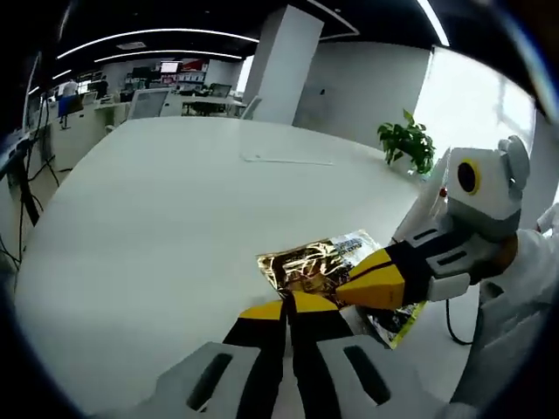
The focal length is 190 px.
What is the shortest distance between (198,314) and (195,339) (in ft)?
0.07

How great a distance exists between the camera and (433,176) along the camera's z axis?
0.17m

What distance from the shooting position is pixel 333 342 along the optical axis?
0.05m

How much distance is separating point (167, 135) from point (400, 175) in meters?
1.06

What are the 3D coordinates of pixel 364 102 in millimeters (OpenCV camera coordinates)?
(1271, -1660, 2327)

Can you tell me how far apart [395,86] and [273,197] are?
2858 mm

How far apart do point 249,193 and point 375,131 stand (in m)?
2.69

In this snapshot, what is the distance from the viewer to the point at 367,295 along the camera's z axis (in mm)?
103

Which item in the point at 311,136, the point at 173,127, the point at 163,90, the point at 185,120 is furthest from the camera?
the point at 163,90

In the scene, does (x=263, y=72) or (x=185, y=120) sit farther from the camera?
(x=263, y=72)

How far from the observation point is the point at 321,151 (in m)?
0.68

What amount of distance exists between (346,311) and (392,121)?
107.74 inches

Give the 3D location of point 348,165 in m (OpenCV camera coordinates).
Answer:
(0.234, -0.158, 0.625)

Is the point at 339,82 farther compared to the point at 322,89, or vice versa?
the point at 322,89

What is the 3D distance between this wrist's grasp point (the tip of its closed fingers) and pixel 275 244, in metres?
0.09

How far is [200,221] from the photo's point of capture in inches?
8.41

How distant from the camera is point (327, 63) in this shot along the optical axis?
8.898 ft

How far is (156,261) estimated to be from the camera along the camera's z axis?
0.15 m

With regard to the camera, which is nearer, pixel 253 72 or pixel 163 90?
pixel 163 90

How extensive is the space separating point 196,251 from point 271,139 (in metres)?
0.55

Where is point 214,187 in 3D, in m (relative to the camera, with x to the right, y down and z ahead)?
(-0.111, -0.036, 0.285)

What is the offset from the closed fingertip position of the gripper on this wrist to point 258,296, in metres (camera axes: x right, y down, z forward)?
(-0.020, 0.029, 0.030)

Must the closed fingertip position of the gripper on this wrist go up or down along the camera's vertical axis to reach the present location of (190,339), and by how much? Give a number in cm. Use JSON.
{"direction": "down", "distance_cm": 4.9}

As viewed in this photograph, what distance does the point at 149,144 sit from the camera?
0.37 m

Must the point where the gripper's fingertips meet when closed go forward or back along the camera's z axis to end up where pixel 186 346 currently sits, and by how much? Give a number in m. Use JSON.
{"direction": "back", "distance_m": 0.028}

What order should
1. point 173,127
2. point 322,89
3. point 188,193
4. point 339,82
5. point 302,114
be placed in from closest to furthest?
point 188,193
point 173,127
point 339,82
point 322,89
point 302,114

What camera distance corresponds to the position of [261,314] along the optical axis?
80 millimetres
